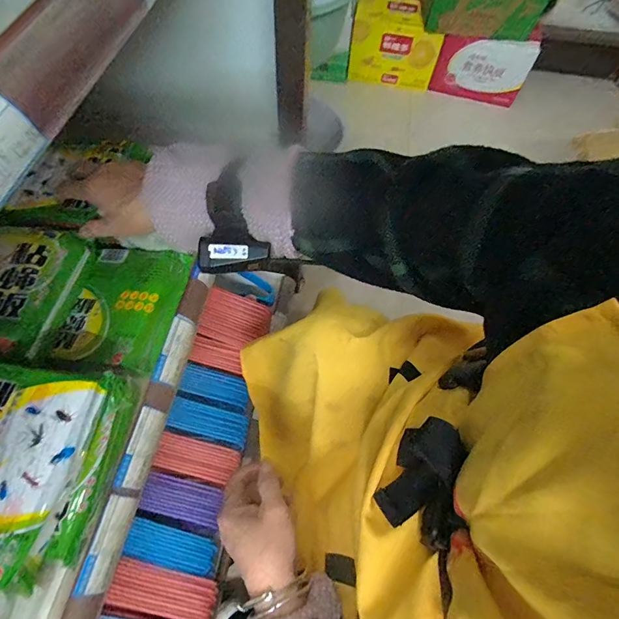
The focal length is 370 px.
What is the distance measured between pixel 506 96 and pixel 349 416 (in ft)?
5.011

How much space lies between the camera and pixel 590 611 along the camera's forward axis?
0.132 metres

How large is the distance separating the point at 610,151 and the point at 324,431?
97.2cm

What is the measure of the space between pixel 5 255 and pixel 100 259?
0.290 ft

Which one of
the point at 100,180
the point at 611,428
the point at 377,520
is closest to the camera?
the point at 611,428

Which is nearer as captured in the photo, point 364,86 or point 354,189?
point 354,189

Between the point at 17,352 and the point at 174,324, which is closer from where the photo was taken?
the point at 17,352

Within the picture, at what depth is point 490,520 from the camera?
18.5cm

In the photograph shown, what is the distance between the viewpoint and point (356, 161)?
1.017ft

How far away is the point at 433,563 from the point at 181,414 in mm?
460

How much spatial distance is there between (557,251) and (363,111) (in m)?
1.693

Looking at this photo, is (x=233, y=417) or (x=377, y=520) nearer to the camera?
(x=377, y=520)

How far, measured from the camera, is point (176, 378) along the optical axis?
0.430 metres

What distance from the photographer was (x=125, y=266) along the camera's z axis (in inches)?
17.01

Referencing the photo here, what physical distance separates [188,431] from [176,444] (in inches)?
1.03

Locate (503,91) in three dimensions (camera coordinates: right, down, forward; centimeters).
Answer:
(74.2, -83.4, 140.9)

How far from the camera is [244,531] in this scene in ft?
1.092

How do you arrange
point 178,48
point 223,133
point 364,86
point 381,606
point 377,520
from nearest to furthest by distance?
point 381,606
point 377,520
point 178,48
point 223,133
point 364,86

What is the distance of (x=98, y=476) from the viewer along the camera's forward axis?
12.00 inches

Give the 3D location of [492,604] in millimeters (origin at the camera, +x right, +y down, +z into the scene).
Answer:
(84, 136, 169)

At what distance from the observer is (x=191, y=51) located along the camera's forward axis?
0.568 m

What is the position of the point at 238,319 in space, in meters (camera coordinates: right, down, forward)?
(-0.134, 0.019, 0.699)

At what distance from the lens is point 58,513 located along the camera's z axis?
0.936 ft
